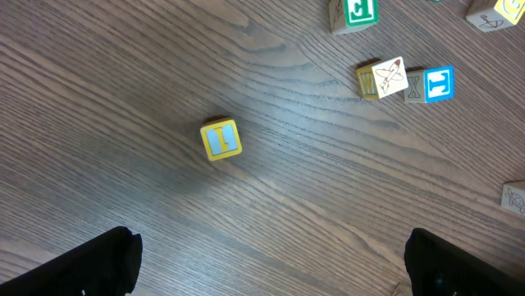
<question>Is the horizontal gap from the pale wooden cube at (513, 196) to the right edge bigger than half the image width? Format: JSON</question>
<answer>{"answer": "no"}</answer>
<question>Which direction, left or right, should a viewer glance to move from the pale wooden cube at (513, 196) over to the yellow-faced cube at (219, 134) in this picture? Format: JSON</question>
<answer>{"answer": "left"}</answer>
